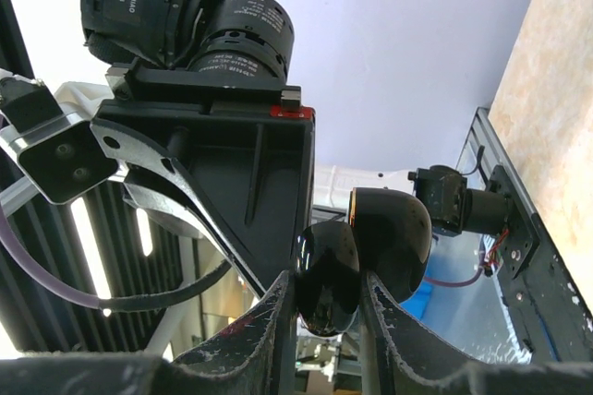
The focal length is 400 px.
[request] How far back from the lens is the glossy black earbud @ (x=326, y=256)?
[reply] 123mm
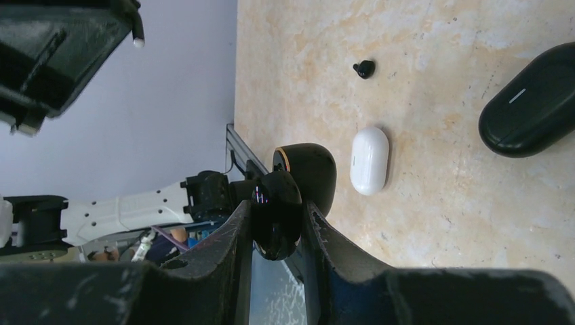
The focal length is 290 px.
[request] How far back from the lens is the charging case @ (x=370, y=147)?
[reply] 271mm
